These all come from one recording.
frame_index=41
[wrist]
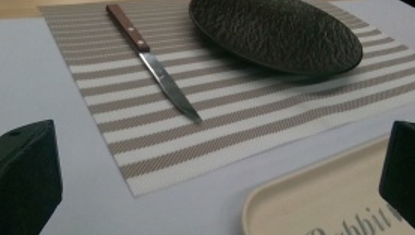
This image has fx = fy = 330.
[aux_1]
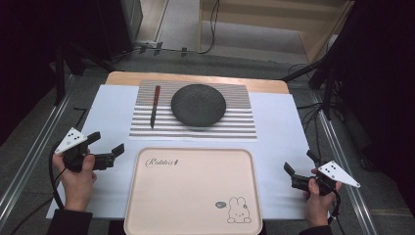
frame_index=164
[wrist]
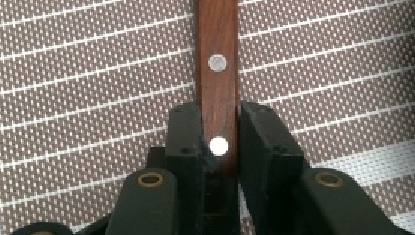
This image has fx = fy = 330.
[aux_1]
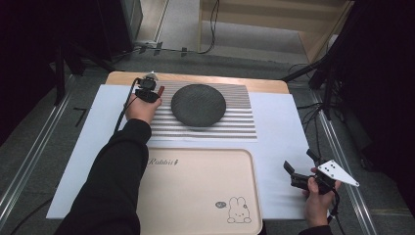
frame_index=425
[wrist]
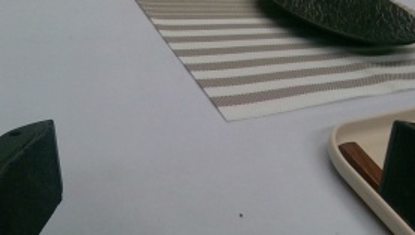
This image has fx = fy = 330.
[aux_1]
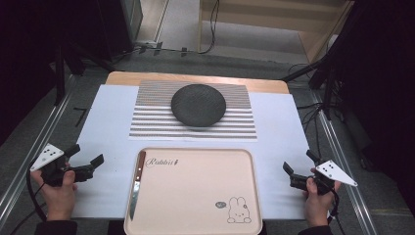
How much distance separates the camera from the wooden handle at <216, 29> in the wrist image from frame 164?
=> approximately 98 mm
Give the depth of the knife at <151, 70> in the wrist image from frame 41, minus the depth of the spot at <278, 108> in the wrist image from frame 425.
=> 55 mm
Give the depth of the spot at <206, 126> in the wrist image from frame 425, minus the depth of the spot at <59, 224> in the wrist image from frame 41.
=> 38 mm
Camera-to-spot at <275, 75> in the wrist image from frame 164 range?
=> approximately 118 mm
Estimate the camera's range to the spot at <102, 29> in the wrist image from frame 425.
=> approximately 286 mm
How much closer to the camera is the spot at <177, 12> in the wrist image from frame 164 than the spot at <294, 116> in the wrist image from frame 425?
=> 128 mm
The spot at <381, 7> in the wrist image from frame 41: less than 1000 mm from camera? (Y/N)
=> Y
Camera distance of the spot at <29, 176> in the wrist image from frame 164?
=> approximately 106 mm
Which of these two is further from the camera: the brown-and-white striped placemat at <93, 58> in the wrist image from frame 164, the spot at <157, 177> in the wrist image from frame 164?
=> the brown-and-white striped placemat at <93, 58> in the wrist image from frame 164
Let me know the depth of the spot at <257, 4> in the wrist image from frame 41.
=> approximately 451 mm
